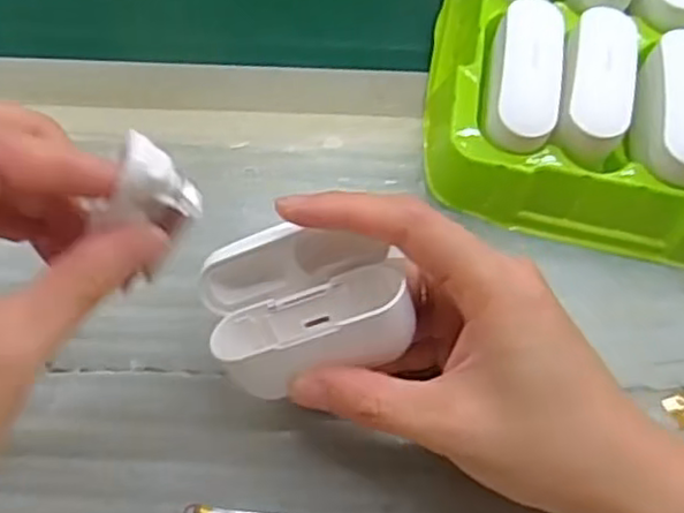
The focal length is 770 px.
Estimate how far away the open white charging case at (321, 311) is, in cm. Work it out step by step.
Opposite edges: (204, 302), (413, 303)
Real span ≈ 7.0 cm
Span in the image = √((413 - 204)² + (303 - 302)²) = 209 px
Distance from the camera = focal length × real span / span in the image = 770 × 7.0 / 209 = 25.8 cm
